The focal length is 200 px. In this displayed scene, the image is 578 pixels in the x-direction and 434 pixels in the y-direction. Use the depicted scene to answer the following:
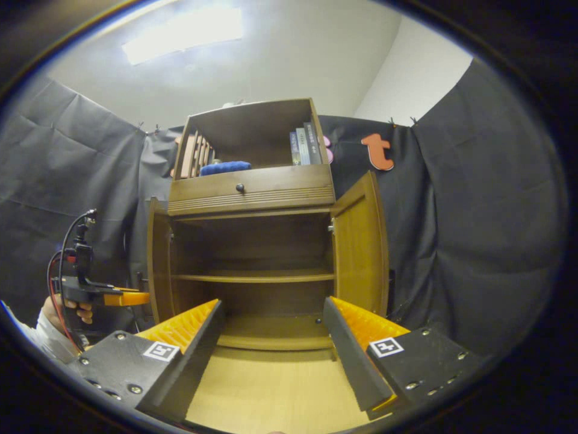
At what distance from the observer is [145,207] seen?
82.4 cm

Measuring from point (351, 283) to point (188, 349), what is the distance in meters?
0.384

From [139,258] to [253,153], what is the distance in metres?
0.903

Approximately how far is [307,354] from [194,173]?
94.7 centimetres

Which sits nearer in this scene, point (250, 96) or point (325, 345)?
point (325, 345)

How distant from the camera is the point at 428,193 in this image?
0.911 m

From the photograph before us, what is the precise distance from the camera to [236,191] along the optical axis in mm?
566

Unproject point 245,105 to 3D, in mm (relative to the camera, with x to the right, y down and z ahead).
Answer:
(-181, -571, 715)

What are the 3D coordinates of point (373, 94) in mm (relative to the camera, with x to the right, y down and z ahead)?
(1074, -1683, 1728)

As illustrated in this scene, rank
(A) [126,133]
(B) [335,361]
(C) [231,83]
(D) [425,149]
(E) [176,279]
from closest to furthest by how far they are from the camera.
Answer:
(B) [335,361], (E) [176,279], (A) [126,133], (D) [425,149], (C) [231,83]

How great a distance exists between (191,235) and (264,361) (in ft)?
1.976

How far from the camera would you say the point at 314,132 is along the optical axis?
0.711 m

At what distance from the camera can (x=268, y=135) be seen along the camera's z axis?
937mm

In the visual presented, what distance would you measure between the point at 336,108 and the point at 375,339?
9.374ft

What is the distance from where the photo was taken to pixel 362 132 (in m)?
1.048

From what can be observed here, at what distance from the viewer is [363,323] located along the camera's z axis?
0.343ft

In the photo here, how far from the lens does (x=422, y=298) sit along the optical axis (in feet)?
2.657

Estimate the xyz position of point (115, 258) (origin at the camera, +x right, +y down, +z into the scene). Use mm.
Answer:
(-862, 235, 653)

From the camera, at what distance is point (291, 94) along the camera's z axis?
1.919m

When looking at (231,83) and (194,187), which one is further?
(231,83)

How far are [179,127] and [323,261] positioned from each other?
129.3 cm

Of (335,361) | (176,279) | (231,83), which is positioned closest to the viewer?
(335,361)

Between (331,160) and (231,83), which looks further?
(231,83)
